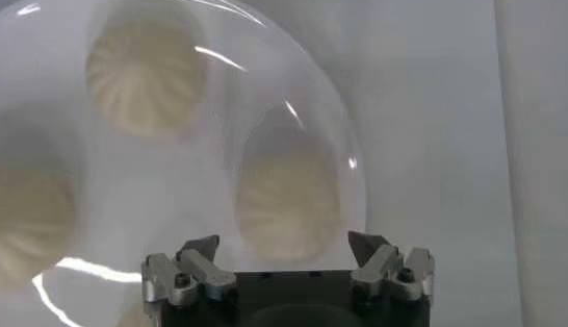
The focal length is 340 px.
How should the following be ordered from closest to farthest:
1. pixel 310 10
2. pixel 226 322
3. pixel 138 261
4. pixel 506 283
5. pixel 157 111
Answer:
1. pixel 226 322
2. pixel 157 111
3. pixel 138 261
4. pixel 310 10
5. pixel 506 283

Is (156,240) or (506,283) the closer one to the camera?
(156,240)

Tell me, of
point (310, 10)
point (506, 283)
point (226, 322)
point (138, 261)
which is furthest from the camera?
point (506, 283)

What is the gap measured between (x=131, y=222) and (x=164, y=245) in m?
0.03

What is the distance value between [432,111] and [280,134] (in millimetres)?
145

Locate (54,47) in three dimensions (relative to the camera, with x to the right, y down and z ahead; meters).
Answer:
(-0.162, -0.082, 0.236)

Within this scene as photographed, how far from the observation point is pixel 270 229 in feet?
0.90

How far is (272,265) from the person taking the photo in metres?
0.27

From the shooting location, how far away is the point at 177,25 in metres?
0.25

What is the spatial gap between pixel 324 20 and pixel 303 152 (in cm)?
11.7

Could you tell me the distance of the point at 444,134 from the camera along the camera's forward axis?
0.32m

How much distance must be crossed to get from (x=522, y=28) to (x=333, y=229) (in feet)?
0.86

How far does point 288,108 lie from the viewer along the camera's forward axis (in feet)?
0.92

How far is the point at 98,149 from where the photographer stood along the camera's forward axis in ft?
0.82

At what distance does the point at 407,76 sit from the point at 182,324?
0.27 m

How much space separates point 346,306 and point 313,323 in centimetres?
1.9

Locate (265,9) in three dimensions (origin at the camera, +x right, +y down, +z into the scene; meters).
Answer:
(-0.015, -0.128, 0.286)

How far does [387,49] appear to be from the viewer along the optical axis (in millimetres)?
308

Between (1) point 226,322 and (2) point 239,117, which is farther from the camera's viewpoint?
(2) point 239,117

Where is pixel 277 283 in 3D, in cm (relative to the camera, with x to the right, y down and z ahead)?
(-0.3, 5.5, 15.6)

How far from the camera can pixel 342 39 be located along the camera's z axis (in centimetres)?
30.0

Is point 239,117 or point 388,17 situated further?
point 388,17

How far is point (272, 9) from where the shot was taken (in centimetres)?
28.7
